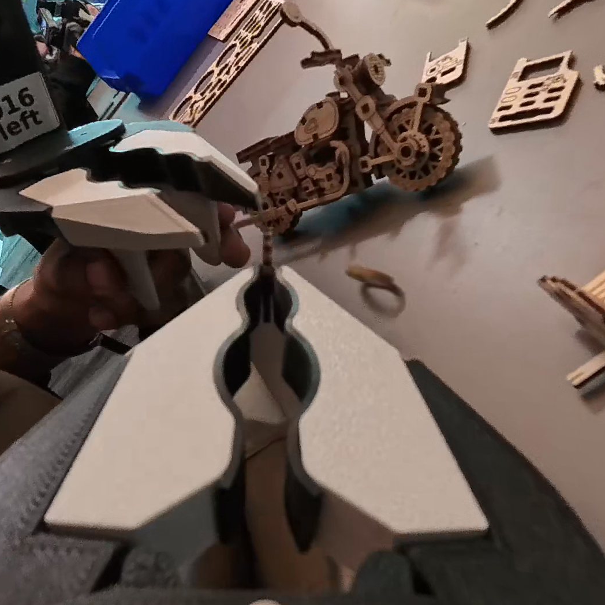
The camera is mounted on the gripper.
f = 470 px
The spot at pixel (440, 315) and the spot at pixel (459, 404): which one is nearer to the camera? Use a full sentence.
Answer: The spot at pixel (440, 315) and the spot at pixel (459, 404) differ in depth, and the closer of them is the spot at pixel (459, 404).
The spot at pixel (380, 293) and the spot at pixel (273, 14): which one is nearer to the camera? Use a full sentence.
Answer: The spot at pixel (380, 293) and the spot at pixel (273, 14) differ in depth, and the closer of them is the spot at pixel (380, 293).
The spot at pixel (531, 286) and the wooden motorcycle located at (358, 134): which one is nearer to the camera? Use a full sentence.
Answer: The spot at pixel (531, 286) and the wooden motorcycle located at (358, 134) differ in depth, and the closer of them is the spot at pixel (531, 286).
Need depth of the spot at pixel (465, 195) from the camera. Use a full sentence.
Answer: From where the picture was taken, the spot at pixel (465, 195) is about 7.7 inches away.
